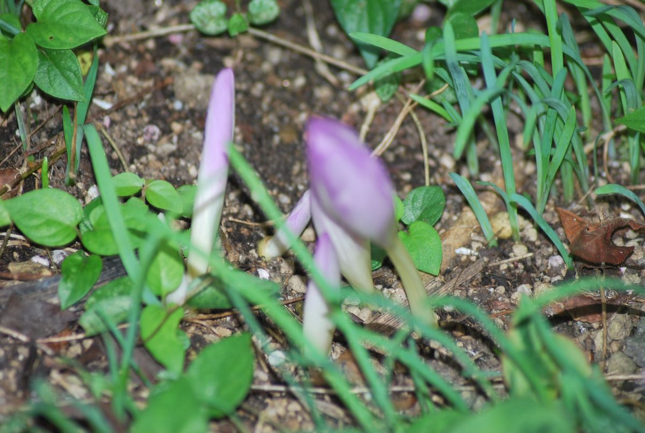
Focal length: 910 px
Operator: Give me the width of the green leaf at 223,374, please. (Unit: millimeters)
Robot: 22
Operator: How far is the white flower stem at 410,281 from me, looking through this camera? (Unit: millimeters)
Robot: 364
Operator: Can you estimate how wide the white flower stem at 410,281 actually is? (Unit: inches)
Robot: 0.3
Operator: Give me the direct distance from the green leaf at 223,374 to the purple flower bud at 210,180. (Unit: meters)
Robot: 0.077
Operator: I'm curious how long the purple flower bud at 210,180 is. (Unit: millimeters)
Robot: 93
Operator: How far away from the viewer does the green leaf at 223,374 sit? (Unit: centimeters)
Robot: 32.2
